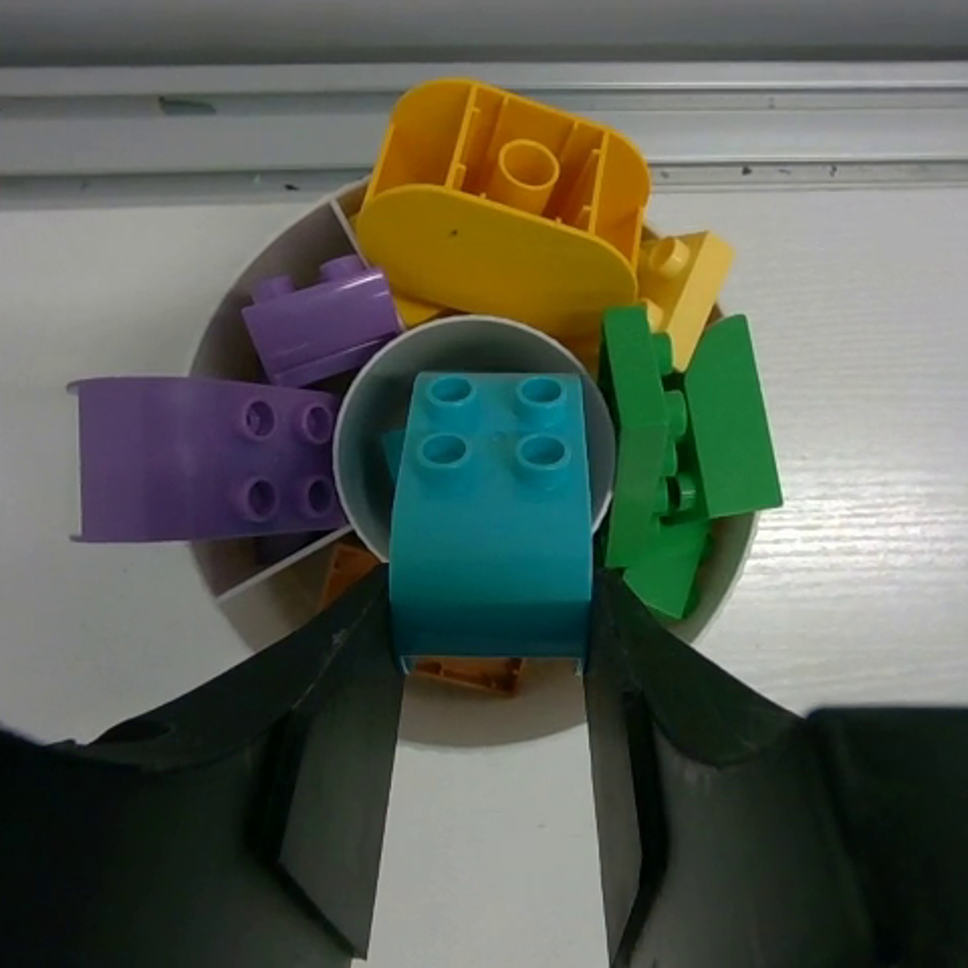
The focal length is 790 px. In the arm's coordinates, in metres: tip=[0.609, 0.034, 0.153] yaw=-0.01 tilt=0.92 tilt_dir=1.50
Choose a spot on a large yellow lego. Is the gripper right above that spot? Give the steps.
Large yellow lego: at (503, 210)
Going straight down, the gripper lands at: (492, 581)
Offset right in the picture ≈ 0.002 m
Offset up in the picture ≈ 0.072 m
Picture right, in the arm's axes = (cos(yaw), sin(yaw)) = (cos(-0.01), sin(-0.01)) = (1.000, -0.010)
Picture up, in the arm's axes = (-sin(yaw), cos(yaw)) = (0.010, 1.000)
Move = offset right × picture right + offset up × picture up = 0.002 × (1.000, -0.010) + 0.072 × (0.010, 1.000) = (0.003, 0.072) m
Target = tip + move = (0.609, 0.034) + (0.003, 0.072) = (0.612, 0.106) m
Length of the move = √(0.003² + 0.072²) = 0.072 m
Lined up (within 0.02 m)? 0.072 ≥ 0.02, so no
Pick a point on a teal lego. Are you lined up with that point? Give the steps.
Teal lego: at (489, 555)
Going straight down, the gripper lands at: (492, 581)
Offset right in the picture ≈ -0.001 m
Offset up in the picture ≈ 0.006 m
Picture right, in the arm's axes = (cos(yaw), sin(yaw)) = (cos(-0.01), sin(-0.01)) = (1.000, -0.010)
Picture up, in the arm's axes = (-sin(yaw), cos(yaw)) = (0.010, 1.000)
Move = offset right × picture right + offset up × picture up = -0.001 × (1.000, -0.010) + 0.006 × (0.010, 1.000) = (-0.001, 0.006) m
Target = tip + move = (0.609, 0.034) + (-0.001, 0.006) = (0.608, 0.040) m
Length of the move = √((-0.001)² + 0.006²) = 0.006 m
Lined up (within 0.02 m)? 0.006 < 0.02, so yes
